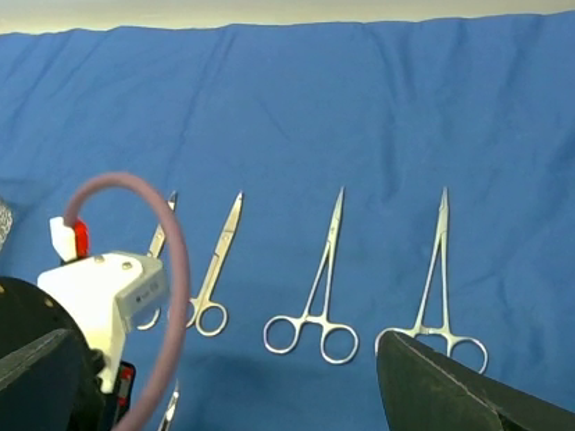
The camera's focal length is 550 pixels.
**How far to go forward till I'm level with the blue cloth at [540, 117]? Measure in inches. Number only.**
12.0

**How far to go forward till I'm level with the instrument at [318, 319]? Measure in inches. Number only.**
6.2

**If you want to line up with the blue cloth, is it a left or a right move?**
right

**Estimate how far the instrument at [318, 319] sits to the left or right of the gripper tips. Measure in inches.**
right: 2.9

